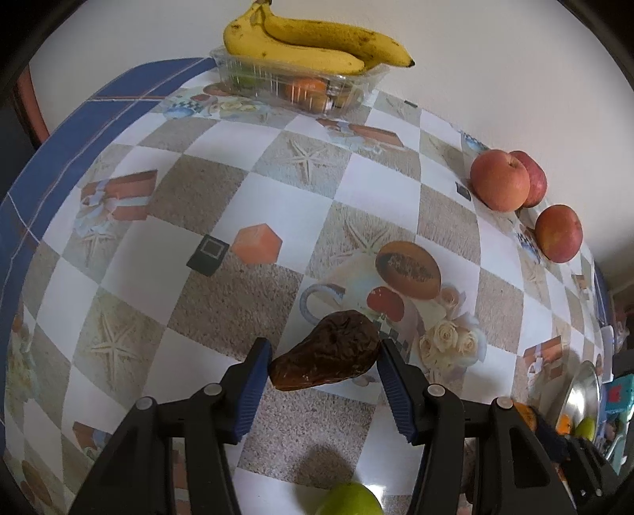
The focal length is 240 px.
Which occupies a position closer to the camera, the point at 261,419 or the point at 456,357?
the point at 261,419

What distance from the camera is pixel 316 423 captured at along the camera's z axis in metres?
0.12

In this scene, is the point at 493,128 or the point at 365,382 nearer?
the point at 365,382

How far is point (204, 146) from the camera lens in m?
0.17

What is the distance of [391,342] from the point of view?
0.11 meters

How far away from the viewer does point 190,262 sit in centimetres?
13.5

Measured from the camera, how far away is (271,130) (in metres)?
0.19

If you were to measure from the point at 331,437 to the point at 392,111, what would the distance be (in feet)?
1.13

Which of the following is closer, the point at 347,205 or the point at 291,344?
the point at 291,344

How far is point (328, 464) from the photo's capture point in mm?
110

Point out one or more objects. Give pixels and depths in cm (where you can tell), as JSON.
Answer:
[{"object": "checkered tablecloth", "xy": [190, 198], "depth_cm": 14.8}, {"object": "clear plastic tray", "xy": [293, 85]}, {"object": "dark wrinkled avocado", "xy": [325, 357], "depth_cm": 10.4}]

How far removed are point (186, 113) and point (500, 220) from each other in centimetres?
36.1

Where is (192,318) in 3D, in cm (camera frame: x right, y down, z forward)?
(-7.4, 2.3, 12.4)

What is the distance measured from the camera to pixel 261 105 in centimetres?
20.5

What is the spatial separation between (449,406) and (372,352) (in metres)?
0.05

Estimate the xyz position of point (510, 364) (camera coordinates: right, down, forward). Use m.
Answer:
(0.162, 0.074, 0.153)

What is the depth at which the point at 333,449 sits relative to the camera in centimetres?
11.4

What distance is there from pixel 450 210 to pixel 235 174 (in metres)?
0.18
